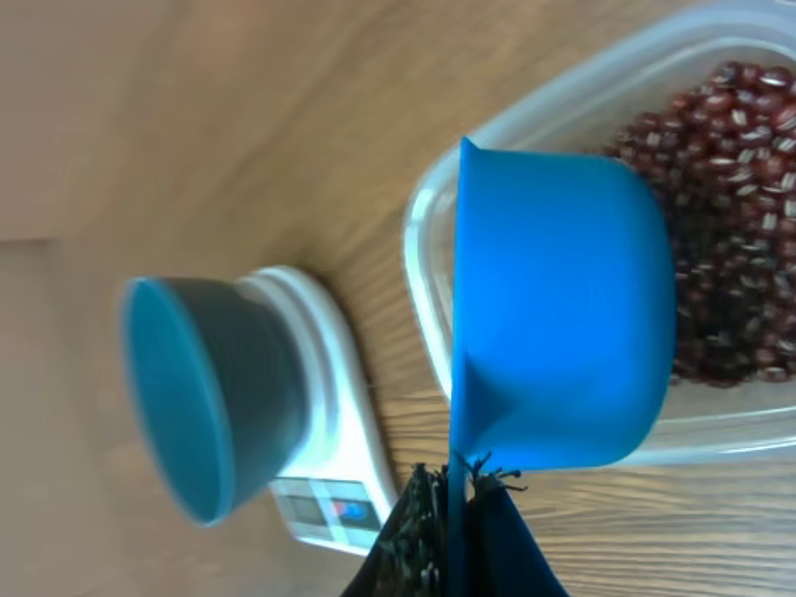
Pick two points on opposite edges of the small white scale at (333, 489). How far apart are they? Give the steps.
Real size ≈ 21.8 cm
Edges: (274, 267), (350, 551)
Size in pixels = √((350 - 274)² + (551 - 267)²) = 294 px
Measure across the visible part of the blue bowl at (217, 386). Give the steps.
Real size ≈ 13.7 cm
Edges: (192, 279), (245, 500)
Size in pixels = √((245 - 192)² + (500 - 279)²) = 227 px
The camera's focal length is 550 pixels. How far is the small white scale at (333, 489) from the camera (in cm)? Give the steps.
Depth = focal length · real size / size in pixels = 550 · 21.8 / 294 = 40.8 cm
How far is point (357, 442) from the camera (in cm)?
36.3
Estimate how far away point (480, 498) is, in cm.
8.1
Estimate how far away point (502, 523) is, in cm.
7.3
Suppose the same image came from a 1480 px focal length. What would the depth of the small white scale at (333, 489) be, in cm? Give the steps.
Depth = focal length · real size / size in pixels = 1480 · 21.8 / 294 = 109.7 cm
